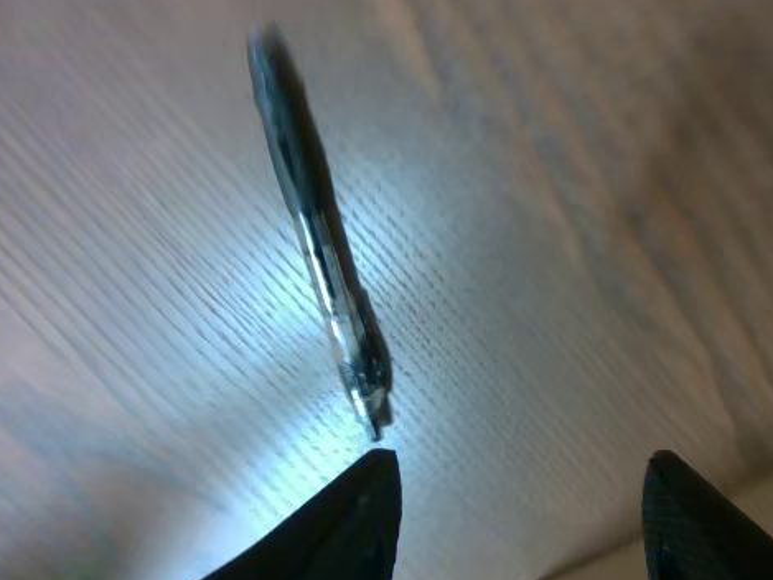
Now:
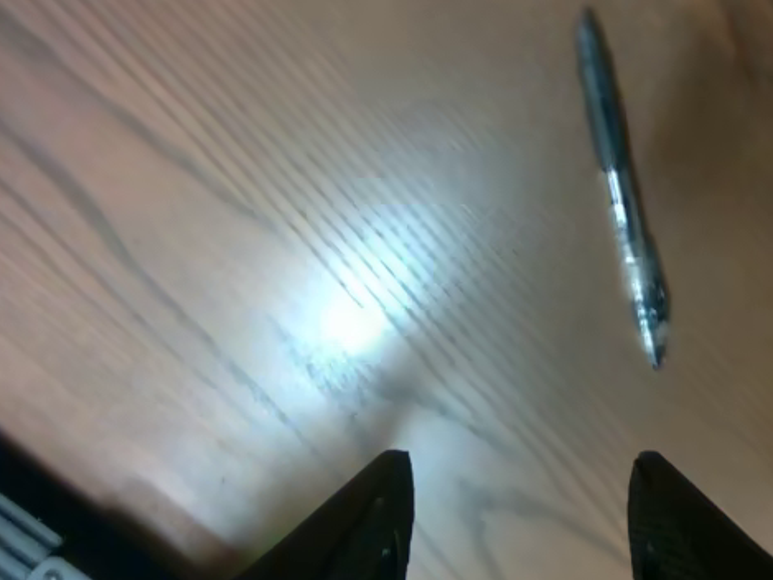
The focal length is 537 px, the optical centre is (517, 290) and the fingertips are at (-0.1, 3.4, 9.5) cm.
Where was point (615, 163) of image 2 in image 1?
[302, 206]
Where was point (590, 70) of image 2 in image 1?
[265, 94]
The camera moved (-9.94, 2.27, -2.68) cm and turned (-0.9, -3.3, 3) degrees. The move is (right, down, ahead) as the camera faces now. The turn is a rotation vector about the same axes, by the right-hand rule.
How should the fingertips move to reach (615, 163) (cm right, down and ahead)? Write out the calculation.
Match in image 1: (302, 206)
Lens distortion: small
Without the rotation = (302, 206) rotated by (0.9, 3.3, -3) degrees = (332, 210)
Disparity in x = 332 − 615 = -283 px
Pixels from centre = 332 − 517 = -185 px
Depth = (focal length × move right − pixels from centre × move ahead) / disparity = (537 × (-9.94) − (-185) × (-2.68)) / (-283) = (-5337.78 − 495.8) / (-283) = -5833.58 / (-283) = 20.6 cm
Right of the camera = (x − centre x) × depth / focal length = (615 − 517) × 20.6 / 537 = 3.8 cm
Down from the camera = (y − centre y) × depth / focal length = (163 − 290) × 20.6 / 537 = -4.9 cm
Offset = (right, down, depth) − fingertips = (3.8, -4.9, 20.6) − (-0.1, 3.4, 9.5) = (3.9, -8.3, 11.1) cm
Would closing now pinch that exact spot? no
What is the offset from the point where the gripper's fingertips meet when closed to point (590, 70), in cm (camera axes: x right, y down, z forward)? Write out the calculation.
Match in image 1: (265, 94)
Lens distortion: small
Without the rotation = (265, 94) rotated by (0.9, 3.3, -3) degrees = (291, 102)
Disparity in x = 291 − 590 = -299 px
Pixels from centre = 291 − 517 = -226 px
Depth = (focal length × move right − pixels from centre × move ahead) / disparity = (537 × (-9.94) − (-226) × (-2.68)) / (-299) = (-5337.78 − 605.68) / (-299) = -5943.46 / (-299) = 19.9 cm
Right of the camera = (x − centre x) × depth / focal length = (590 − 517) × 19.9 / 537 = 2.7 cm
Down from the camera = (y − centre y) × depth / focal length = (70 − 290) × 19.9 / 537 = -8.2 cm
Offset = (right, down, depth) − fingertips = (2.7, -8.2, 19.9) − (-0.1, 3.4, 9.5) = (2.8, -11.6, 10.4) cm
Would closing now pinch that exact spot? no
